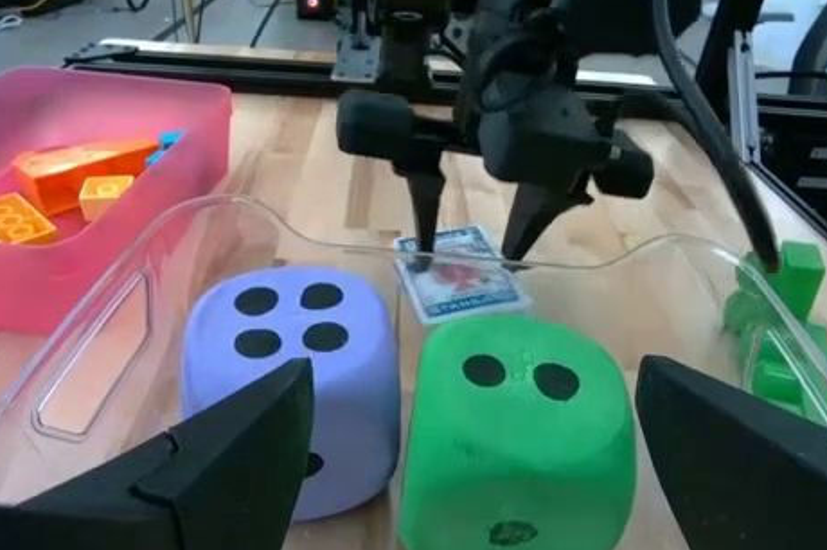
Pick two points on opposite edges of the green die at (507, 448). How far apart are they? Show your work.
Real size ≈ 7.7 cm
Endpoints: (408, 435), (636, 467)
Size in the image = √((636 − 408)² + (467 − 435)²) = 230 px
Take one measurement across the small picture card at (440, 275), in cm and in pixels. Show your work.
Real size ≈ 7.2 cm
Endpoints: (400, 282), (500, 266)
Size in the image = √((500 − 400)² + (282 − 266)²) = 101 px
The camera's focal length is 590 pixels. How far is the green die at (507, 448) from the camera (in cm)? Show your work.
Depth = focal length × real size / size in the image = 590 × 7.7 / 230 = 19.8 cm
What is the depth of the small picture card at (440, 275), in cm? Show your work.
Depth = focal length × real size / size in the image = 590 × 7.2 / 101 = 42.1 cm
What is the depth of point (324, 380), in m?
0.21
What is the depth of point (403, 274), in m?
0.41
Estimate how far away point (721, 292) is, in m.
0.42
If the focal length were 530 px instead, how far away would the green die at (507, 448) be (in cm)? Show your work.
Depth = focal length × real size / size in the image = 530 × 7.7 / 230 = 17.7 cm
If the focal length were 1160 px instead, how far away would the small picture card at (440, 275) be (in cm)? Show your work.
Depth = focal length × real size / size in the image = 1160 × 7.2 / 101 = 82.7 cm
